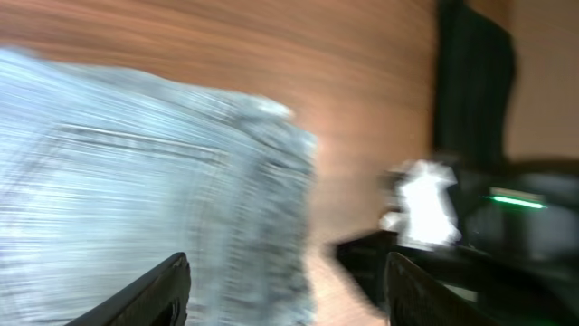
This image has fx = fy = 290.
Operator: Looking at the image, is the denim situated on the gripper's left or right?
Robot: Left!
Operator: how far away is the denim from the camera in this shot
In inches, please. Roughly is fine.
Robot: Estimated at 10 in.
